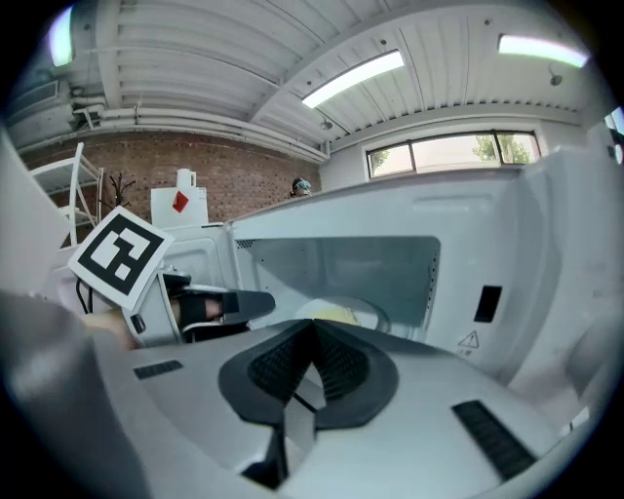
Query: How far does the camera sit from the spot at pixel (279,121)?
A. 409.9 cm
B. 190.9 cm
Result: B.
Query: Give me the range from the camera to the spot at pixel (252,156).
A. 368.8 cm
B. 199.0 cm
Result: B.
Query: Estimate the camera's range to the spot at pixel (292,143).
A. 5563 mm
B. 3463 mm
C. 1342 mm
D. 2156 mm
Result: D.
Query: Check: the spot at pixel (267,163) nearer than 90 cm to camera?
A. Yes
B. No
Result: B.
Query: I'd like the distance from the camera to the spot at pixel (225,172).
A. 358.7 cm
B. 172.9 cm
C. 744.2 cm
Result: B.
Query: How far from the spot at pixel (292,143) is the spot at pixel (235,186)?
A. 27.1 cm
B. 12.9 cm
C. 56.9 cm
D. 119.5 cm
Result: D.
